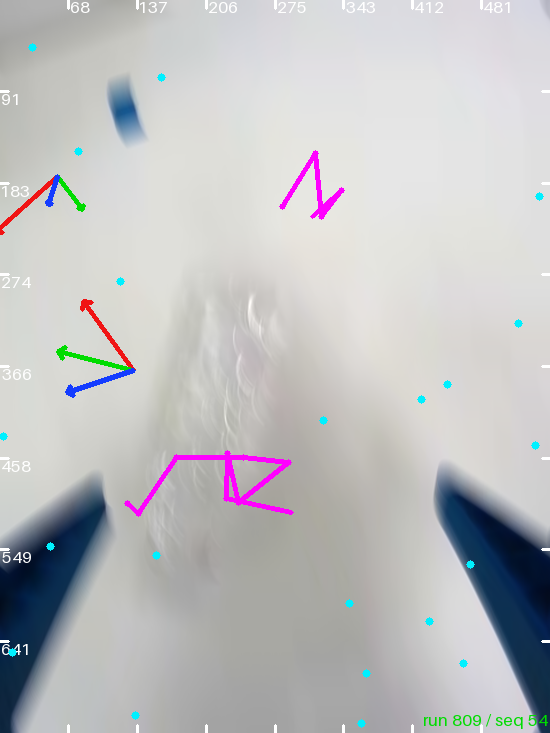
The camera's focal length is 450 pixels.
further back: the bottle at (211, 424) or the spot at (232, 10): the spot at (232, 10)
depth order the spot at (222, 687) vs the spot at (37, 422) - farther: the spot at (37, 422)
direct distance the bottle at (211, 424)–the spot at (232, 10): 0.354 m
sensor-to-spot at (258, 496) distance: 0.248 m
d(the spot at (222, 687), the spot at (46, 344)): 0.223 m
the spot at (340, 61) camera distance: 0.346 m
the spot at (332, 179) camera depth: 0.311 m
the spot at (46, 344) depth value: 0.289 m
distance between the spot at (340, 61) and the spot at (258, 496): 0.331 m
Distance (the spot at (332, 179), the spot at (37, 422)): 0.250 m
